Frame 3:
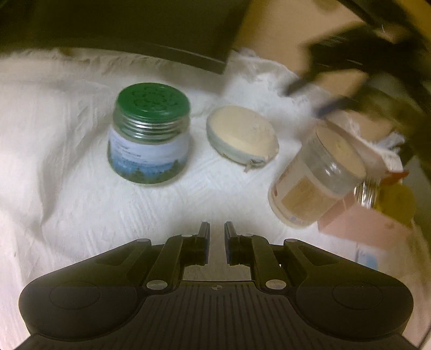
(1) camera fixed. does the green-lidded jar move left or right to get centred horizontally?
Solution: right
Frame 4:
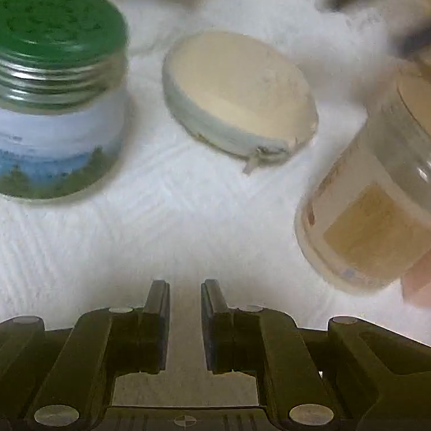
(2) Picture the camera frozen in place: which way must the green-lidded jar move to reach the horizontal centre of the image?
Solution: right
